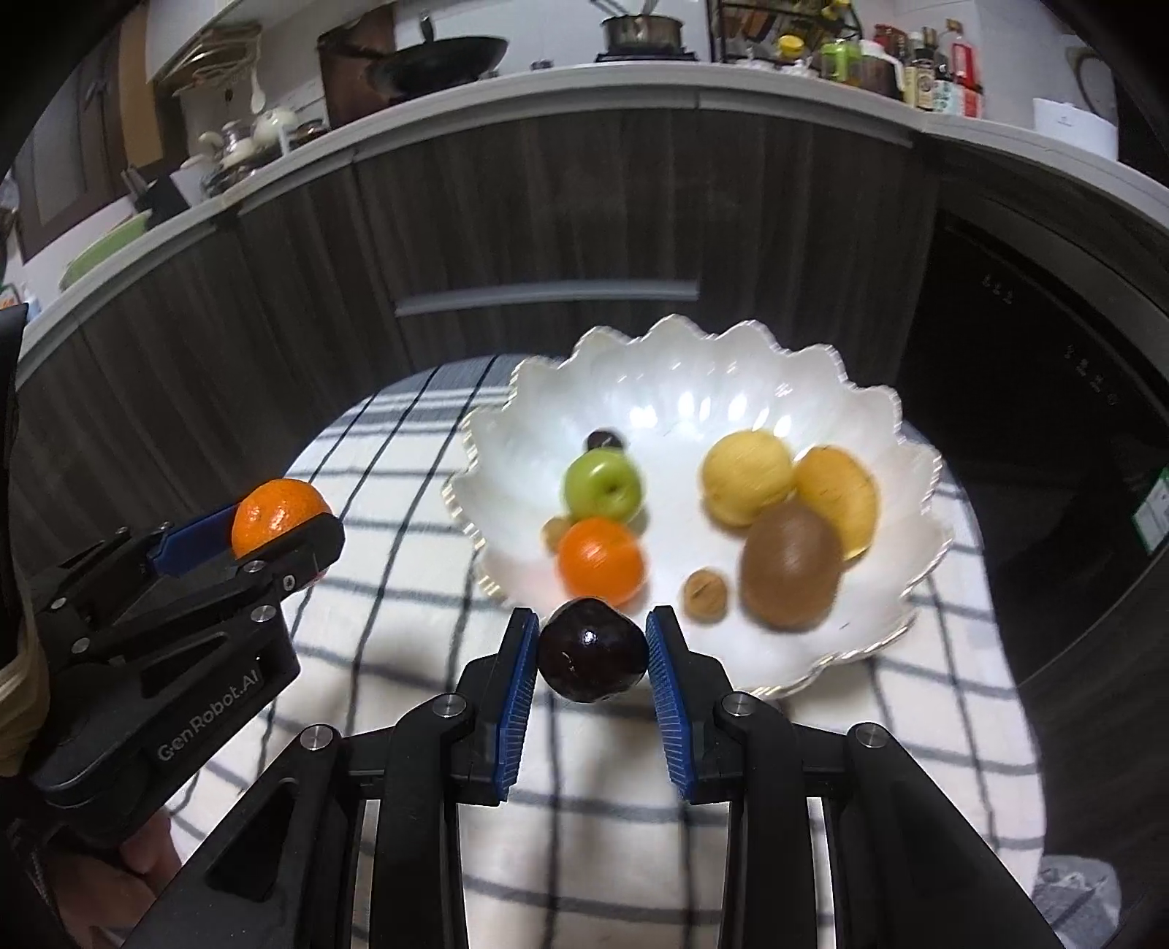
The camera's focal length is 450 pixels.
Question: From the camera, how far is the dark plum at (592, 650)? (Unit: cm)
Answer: Around 11.0 centimetres.

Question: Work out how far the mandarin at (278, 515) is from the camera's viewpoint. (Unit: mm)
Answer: Roughly 130 millimetres.

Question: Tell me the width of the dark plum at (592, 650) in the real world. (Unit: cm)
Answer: 2.9 centimetres

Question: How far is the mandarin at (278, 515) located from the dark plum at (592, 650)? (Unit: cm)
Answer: Around 11.6 centimetres, point to point.

